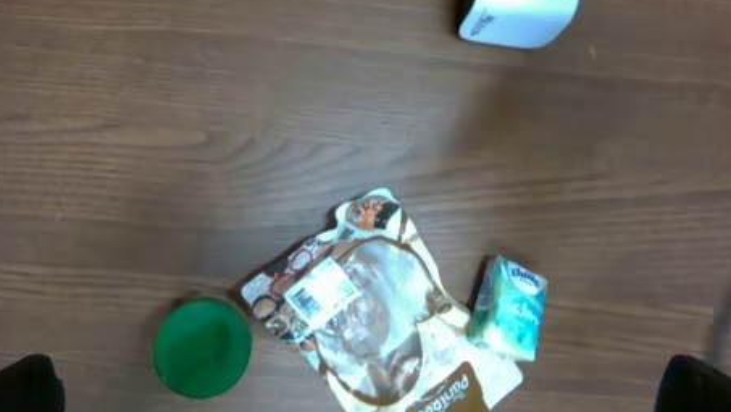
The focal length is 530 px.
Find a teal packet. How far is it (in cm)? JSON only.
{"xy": [504, 332], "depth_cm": 42.3}
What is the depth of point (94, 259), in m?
0.43
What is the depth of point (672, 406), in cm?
8.9
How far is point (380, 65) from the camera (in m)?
0.48
